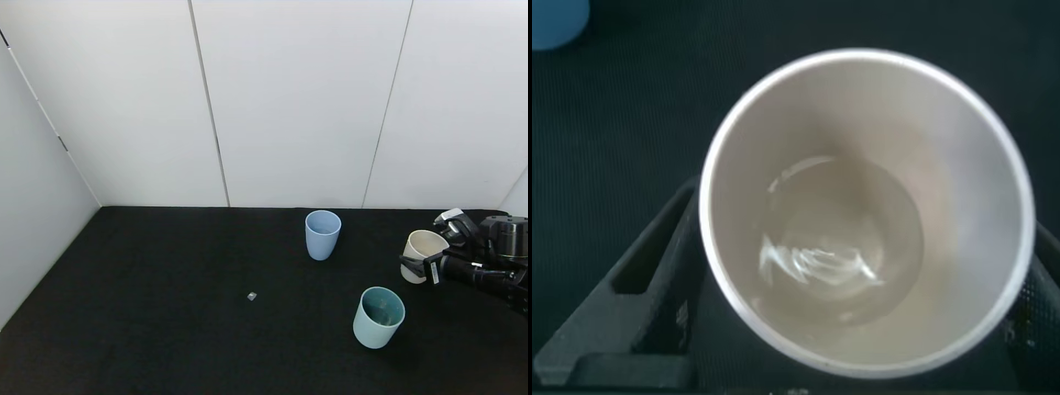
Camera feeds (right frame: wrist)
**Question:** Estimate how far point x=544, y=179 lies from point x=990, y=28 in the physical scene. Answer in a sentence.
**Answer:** The Euclidean distance from point x=990, y=28 to point x=544, y=179 measures 27.5 centimeters.

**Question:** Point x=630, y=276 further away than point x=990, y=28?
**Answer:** no

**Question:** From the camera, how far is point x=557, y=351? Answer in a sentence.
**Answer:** In this image, the depth of point x=557, y=351 is roughly 6.6 centimeters.

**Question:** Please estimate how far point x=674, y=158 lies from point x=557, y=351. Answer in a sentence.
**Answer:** The distance from point x=674, y=158 to point x=557, y=351 is 13.9 centimeters.

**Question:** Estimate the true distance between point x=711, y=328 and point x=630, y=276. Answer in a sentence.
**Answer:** Point x=711, y=328 and point x=630, y=276 are 9.8 centimeters apart.

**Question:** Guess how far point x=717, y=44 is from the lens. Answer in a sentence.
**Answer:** By my estimate, point x=717, y=44 is 21.5 centimeters from the camera.

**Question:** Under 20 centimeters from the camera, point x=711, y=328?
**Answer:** yes

